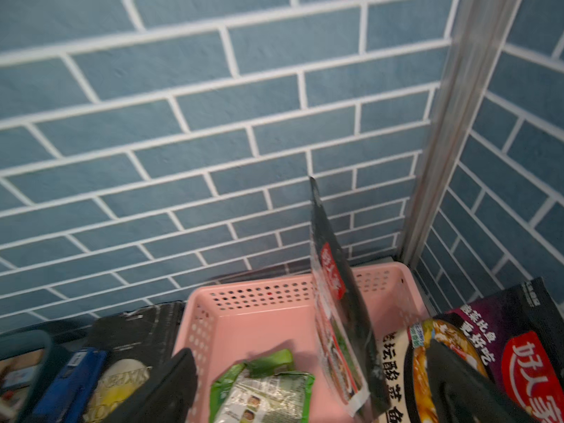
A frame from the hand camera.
- Distance of the spot at pixel (440, 323) from the lens?
Options: 26.9 cm | 43.3 cm
- 26.9 cm
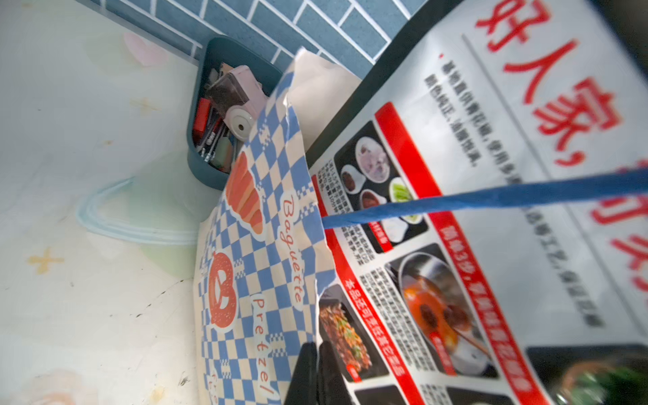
- Distance of the spot at pixel (575, 17) from the lens?
Options: 6.1 cm | 3.7 cm | 2.2 cm
- 6.1 cm
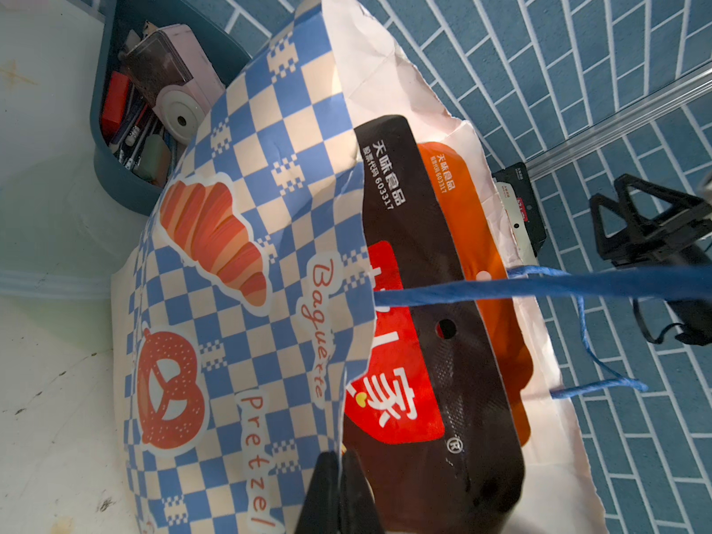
- Distance of the spot at pixel (520, 67) from the lens?
Options: 97.3 cm | 27.8 cm | 52.0 cm
- 52.0 cm
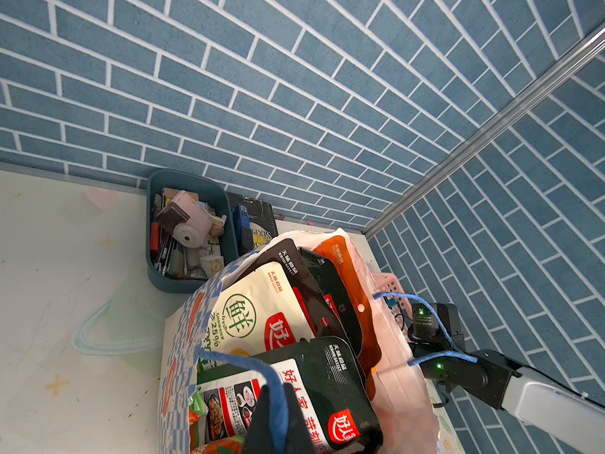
- Distance of the spot at pixel (320, 113) from the lens?
Options: 55.0 cm | 11.7 cm | 25.4 cm
- 55.0 cm
